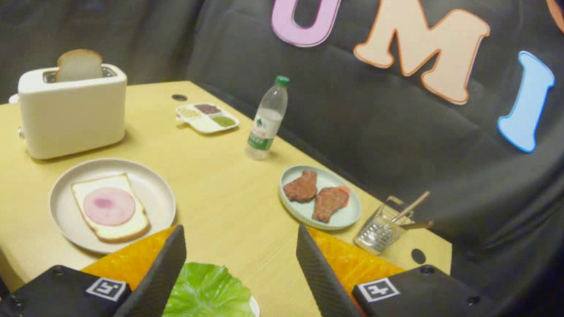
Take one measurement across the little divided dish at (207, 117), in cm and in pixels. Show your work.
Actual size: about 18.3 cm
Edges: (176, 118), (235, 118)
Size in pixels = 235 - 176 = 59 px
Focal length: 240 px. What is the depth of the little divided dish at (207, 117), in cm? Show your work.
Distance = focal length * actual size / size in pixels = 240 * 18.3 / 59 = 74.4 cm
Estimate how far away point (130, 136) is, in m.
0.54
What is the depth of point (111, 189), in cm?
33.4
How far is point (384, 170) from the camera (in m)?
0.64
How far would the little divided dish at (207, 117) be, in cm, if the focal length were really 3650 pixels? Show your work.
Distance = focal length * actual size / size in pixels = 3650 * 18.3 / 59 = 1132.1 cm
